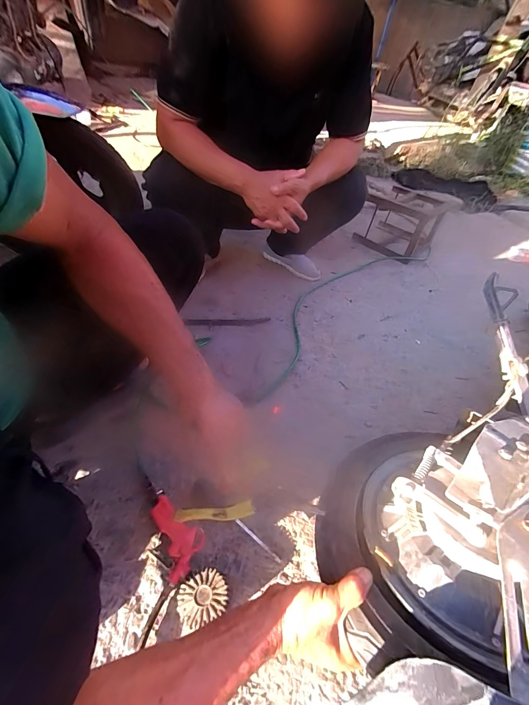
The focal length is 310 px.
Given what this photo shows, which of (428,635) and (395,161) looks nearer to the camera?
(428,635)

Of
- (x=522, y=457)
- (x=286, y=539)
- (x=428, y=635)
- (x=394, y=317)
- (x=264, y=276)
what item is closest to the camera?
(x=428, y=635)

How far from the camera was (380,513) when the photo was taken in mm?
418

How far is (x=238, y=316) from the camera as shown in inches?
38.66

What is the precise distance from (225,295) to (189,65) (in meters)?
0.976

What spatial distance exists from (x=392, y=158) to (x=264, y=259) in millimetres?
1864

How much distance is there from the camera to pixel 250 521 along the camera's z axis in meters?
0.548

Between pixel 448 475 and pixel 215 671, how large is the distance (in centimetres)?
33.6

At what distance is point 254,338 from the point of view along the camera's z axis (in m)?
0.912

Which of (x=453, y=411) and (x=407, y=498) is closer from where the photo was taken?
(x=407, y=498)

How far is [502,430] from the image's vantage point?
15.49 inches

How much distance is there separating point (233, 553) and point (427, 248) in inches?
59.00

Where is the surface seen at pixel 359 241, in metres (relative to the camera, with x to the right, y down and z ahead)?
(0.455, -0.532, 1.459)

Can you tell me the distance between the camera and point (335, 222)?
0.951 m

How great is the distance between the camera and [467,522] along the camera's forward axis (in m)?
0.340

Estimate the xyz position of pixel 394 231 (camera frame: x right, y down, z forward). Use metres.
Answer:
(0.672, -0.633, 1.580)

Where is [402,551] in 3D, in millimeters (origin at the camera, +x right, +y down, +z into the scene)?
(165, 236, 367)

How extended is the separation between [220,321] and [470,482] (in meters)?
0.734

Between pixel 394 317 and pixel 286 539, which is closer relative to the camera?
pixel 286 539

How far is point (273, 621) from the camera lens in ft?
1.027

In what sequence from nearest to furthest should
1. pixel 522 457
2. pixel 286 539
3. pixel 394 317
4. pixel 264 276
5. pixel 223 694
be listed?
pixel 223 694, pixel 522 457, pixel 286 539, pixel 394 317, pixel 264 276

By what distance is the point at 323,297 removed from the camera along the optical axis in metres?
1.094

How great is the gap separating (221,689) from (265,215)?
78.3 centimetres
